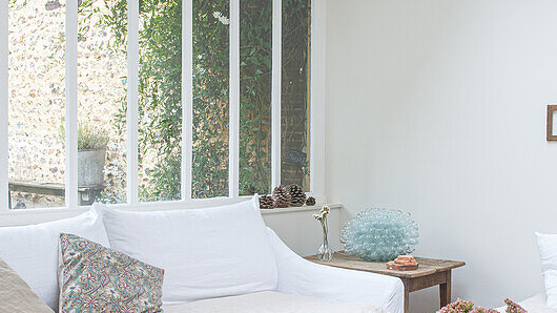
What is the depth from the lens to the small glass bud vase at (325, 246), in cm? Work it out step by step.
Edges: (326, 217), (322, 261)
Physical span parallel to the image plane ≈ 27.1 cm
Span in the image = √((326 − 322)² + (261 − 217)²) = 44 px
Focal length ≈ 760 px
Distance = focal length × physical span ÷ span in the image = 760 × 27.1 ÷ 44 = 468.1 cm
